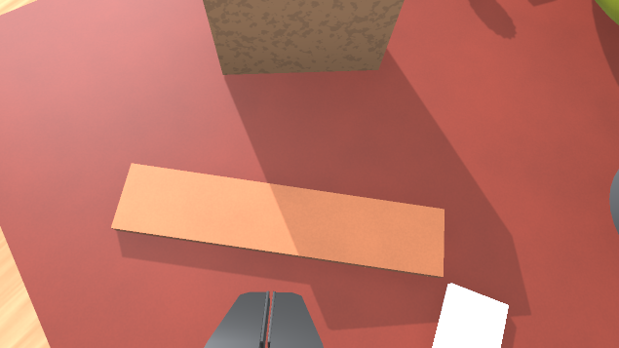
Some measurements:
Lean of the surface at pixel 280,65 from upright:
0 deg
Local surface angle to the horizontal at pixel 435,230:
0 deg
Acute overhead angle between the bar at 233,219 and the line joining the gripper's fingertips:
7 deg
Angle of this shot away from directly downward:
20 deg
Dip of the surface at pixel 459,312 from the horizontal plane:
0 deg
